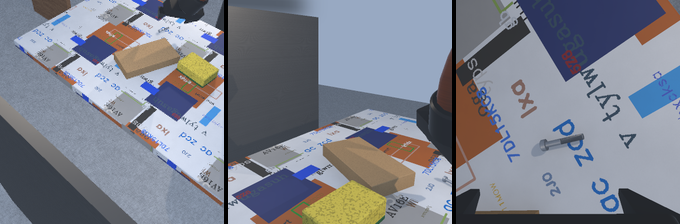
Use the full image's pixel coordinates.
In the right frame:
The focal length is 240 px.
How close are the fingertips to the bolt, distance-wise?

about 6.3 centimetres

